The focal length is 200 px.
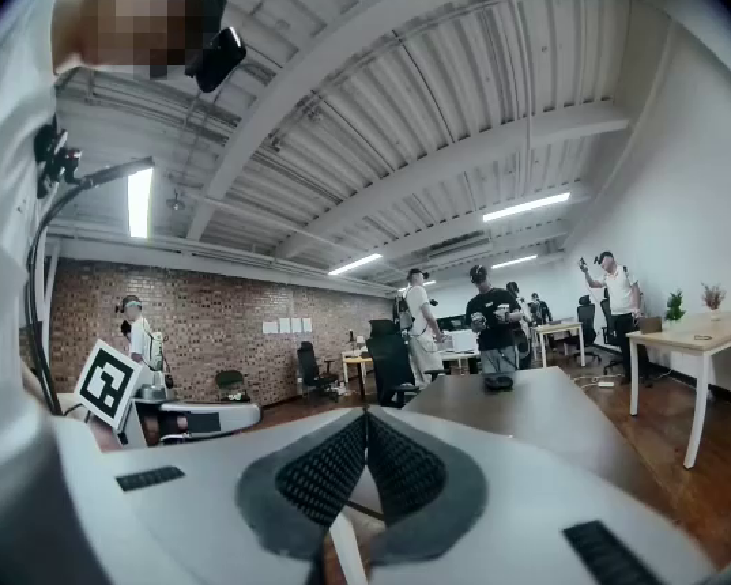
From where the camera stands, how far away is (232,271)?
319.8cm

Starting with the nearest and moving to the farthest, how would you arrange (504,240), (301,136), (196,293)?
(301,136) < (196,293) < (504,240)

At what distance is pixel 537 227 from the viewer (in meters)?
3.78

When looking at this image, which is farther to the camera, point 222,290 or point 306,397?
point 306,397

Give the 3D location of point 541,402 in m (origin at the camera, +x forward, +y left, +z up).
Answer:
(0.601, -0.703, -0.425)

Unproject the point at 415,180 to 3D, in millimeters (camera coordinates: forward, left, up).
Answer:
(2139, -563, 1270)

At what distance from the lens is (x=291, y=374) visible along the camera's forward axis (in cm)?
369.0

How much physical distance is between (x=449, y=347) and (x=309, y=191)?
273.4 cm

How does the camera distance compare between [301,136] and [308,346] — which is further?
[308,346]

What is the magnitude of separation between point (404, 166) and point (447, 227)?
5.515 feet

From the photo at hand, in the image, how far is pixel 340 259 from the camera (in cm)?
473.4

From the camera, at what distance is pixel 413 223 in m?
3.62

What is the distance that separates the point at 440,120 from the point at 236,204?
263.6 centimetres

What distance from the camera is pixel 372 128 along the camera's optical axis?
1.70 meters

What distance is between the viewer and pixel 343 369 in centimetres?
481.8

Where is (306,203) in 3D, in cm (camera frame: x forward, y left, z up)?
(271.2, 81.4, 125.6)

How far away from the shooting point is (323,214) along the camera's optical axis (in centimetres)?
298.7

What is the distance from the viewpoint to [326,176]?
2270 mm

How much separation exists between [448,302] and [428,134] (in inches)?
188.89

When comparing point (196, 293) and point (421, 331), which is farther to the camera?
point (196, 293)

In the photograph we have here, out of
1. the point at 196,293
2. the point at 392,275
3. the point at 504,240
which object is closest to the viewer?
the point at 196,293

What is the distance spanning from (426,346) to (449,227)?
2380 millimetres

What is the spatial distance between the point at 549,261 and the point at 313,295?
19.266 feet
